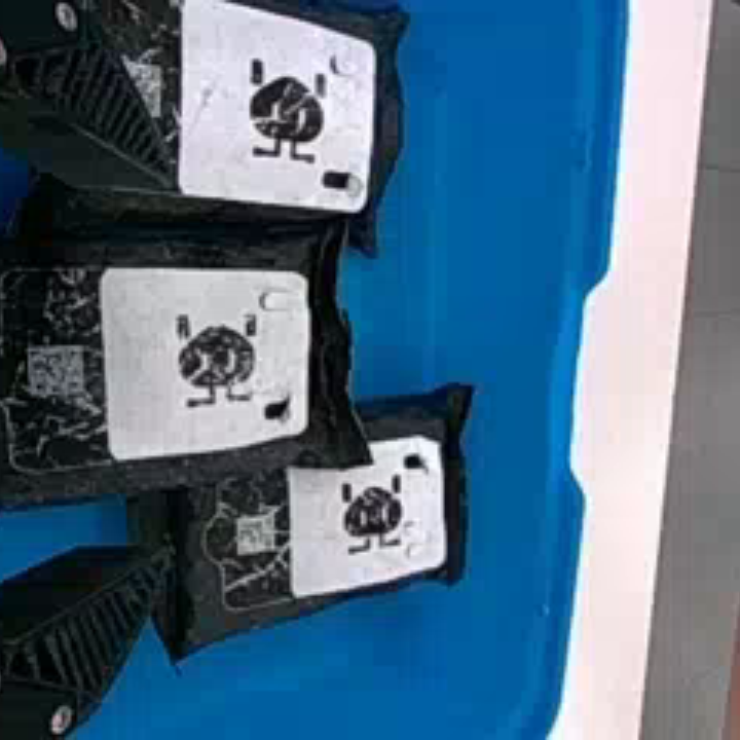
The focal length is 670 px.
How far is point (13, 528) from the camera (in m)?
0.218
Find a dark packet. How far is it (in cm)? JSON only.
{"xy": [282, 134], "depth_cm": 20.8}
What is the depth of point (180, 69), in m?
0.186
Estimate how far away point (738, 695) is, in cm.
249.8
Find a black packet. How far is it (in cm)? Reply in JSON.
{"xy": [134, 362], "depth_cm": 19.3}
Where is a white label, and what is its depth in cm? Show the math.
Pixel: (205, 328)
Edge pixels: (106, 363), (306, 363)
Apparent size = 306 - 106 = 200 px
Physical size ≈ 6.3 cm
Depth = focal length × physical size / apparent size = 670 × 6.3 / 200 = 21.1 cm
